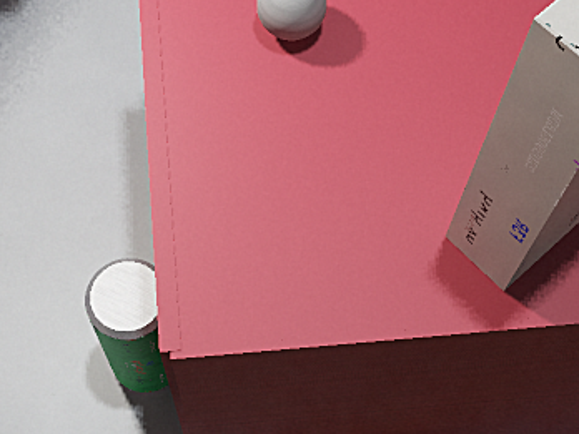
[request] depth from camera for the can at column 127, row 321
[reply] 25 inches
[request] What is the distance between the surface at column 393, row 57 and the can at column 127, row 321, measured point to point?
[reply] 9 inches
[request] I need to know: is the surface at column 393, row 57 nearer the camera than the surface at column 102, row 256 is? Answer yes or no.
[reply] yes
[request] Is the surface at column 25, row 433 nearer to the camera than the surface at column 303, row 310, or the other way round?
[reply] the surface at column 303, row 310
